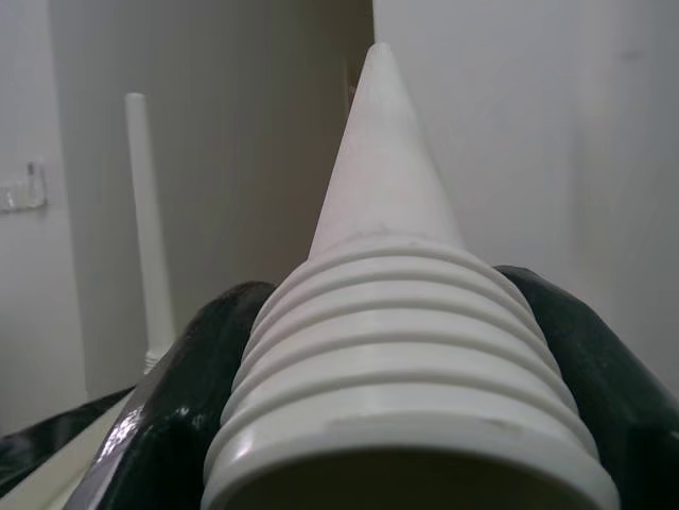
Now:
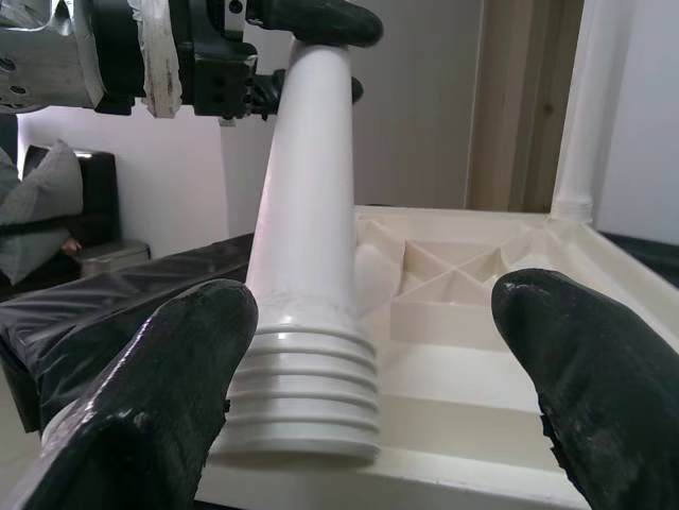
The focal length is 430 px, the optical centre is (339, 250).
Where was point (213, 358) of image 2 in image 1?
on the gripper
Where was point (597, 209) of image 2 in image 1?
hidden
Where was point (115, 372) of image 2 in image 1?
on the gripper
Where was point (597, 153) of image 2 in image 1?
hidden
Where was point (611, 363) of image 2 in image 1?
on the gripper
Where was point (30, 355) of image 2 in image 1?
out of view
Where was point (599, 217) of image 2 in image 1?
hidden
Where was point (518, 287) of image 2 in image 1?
on the gripper
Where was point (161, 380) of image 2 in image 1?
on the gripper
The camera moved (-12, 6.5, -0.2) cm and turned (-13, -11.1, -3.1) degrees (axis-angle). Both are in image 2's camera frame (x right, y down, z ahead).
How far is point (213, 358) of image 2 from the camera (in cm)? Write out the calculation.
In image 1: it moves with the camera, so can't triangulate
Depth ≈ 7.5 cm
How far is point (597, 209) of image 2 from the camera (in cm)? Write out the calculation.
In image 1: hidden, so can't triangulate
Depth ≈ 60.6 cm
